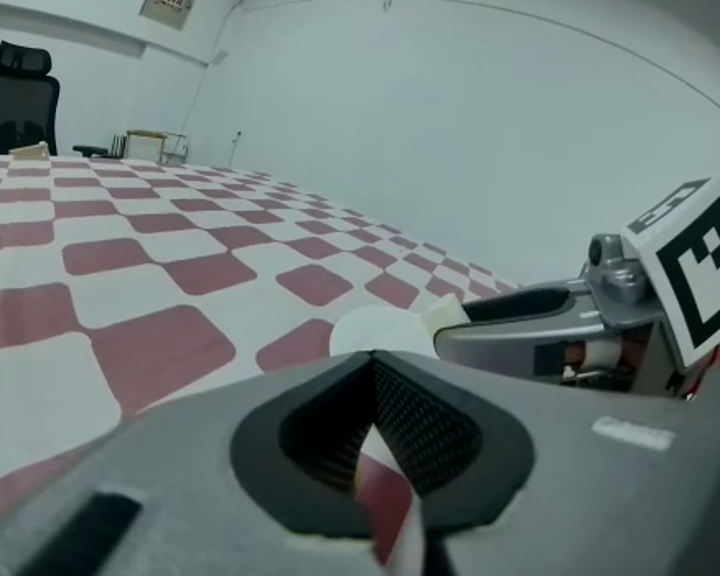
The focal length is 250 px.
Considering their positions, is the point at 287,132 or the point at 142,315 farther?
the point at 287,132

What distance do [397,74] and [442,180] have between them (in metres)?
0.720

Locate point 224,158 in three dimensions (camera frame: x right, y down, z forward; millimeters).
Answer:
(-1218, -1099, 1843)

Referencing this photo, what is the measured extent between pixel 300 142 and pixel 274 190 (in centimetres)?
116.1

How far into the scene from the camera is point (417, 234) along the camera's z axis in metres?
1.396

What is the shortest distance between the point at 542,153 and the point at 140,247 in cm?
155.1

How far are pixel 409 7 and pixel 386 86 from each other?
0.612 meters

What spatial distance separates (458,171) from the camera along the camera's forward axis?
1192mm

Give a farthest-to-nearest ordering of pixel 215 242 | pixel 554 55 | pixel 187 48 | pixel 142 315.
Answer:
pixel 187 48, pixel 554 55, pixel 215 242, pixel 142 315

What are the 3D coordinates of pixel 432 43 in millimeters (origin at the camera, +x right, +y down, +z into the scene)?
(435, -1407, 984)

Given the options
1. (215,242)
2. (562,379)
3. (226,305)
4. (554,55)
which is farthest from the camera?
(554,55)

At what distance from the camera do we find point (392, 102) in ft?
3.934

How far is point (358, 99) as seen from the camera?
49.98 inches

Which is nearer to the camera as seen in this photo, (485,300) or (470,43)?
(485,300)

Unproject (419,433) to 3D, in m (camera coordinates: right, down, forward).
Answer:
(0.021, 0.054, 0.087)

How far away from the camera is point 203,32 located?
133.7 cm

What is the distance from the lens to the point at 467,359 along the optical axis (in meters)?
0.146

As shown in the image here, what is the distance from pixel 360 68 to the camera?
1.196m

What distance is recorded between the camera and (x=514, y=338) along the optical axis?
0.123m

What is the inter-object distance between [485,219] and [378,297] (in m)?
1.173

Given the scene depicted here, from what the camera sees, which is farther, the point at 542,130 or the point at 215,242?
the point at 542,130

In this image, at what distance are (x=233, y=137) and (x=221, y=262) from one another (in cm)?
216.2

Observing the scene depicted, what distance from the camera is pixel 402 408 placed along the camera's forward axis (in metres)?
0.091
